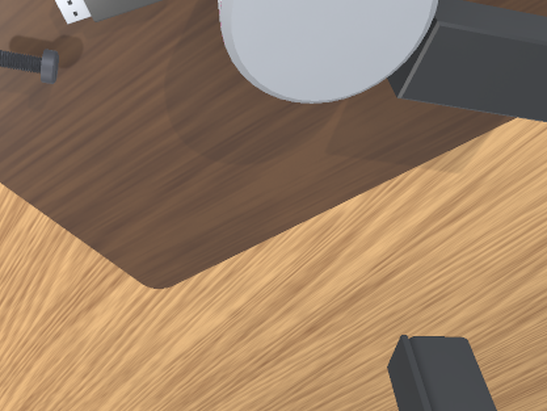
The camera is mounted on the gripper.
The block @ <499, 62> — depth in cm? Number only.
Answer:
24.7
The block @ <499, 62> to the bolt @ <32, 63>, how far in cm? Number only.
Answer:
20.5
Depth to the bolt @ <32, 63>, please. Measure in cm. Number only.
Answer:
23.7
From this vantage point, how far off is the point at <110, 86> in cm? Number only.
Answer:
26.3
